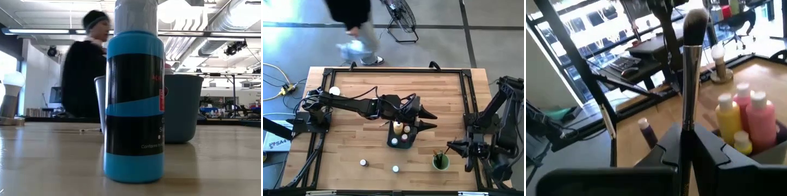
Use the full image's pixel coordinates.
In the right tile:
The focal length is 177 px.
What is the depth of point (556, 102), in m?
3.419
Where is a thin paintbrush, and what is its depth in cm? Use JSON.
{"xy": [690, 71], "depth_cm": 7.8}
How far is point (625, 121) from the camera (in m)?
0.759
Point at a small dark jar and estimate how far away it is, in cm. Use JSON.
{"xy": [647, 130], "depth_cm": 52.5}
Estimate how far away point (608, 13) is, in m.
3.280
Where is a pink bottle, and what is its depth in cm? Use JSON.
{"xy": [760, 122], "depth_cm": 32.7}
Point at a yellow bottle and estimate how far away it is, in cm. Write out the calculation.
Position in the image: (727, 117)
Opposite edges: (717, 121), (740, 118)
Size in pixels = √((740 - 717)² + (121 - 118)²) = 23 px
Real size ≈ 4.6 cm
Depth = focal length × real size / size in pixels = 177 × 4.6 / 23 = 35.4 cm
